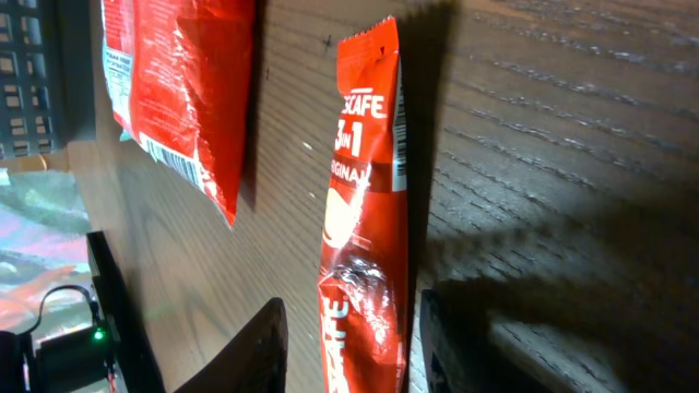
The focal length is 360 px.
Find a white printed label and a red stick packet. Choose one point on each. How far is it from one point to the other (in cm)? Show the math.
White printed label: at (117, 60), depth: about 16.6 cm
Red stick packet: at (363, 274), depth: about 9.2 cm
Gap in the image plane: about 14.0 cm
Depth gap = 16.6 - 9.2 = 7.4 cm
Distance = sqrt(gap in the image plane^2 + depth gap^2) = sqrt(14.0^2 + 7.4^2) = 15.8 cm
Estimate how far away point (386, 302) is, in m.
0.091
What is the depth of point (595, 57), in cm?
6.2
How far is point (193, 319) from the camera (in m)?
0.252
